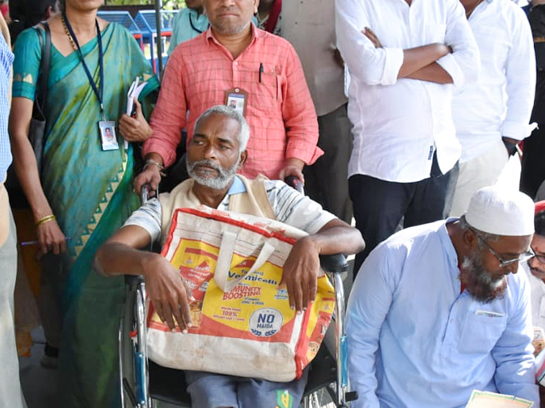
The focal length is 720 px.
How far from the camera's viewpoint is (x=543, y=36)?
427cm

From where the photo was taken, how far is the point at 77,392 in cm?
276

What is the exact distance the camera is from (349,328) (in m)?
2.32

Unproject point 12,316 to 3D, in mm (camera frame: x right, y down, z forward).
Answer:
(-735, 318, 2048)

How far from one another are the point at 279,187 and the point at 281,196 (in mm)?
37

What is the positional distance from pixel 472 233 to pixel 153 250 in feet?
3.34

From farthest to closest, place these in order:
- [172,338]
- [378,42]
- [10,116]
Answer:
[378,42]
[10,116]
[172,338]

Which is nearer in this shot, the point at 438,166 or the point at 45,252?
the point at 45,252

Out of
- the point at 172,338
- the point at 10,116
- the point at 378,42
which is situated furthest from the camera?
the point at 378,42

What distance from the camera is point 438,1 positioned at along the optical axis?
123 inches

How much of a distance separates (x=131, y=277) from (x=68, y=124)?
2.51 ft

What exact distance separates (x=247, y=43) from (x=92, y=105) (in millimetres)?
653

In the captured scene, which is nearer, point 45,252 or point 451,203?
point 45,252

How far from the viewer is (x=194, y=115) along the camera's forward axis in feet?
9.15

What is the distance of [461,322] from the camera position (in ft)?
7.40

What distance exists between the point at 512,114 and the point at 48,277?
7.64ft

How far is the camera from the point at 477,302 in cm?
223

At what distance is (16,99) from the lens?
2523 mm

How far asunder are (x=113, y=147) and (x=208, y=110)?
0.48m

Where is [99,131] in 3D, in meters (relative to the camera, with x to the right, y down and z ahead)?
(-0.64, -0.27, 2.66)

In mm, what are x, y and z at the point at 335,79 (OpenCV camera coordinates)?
(310, -616, 3545)

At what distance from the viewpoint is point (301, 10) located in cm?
362

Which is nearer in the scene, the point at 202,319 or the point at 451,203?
the point at 202,319
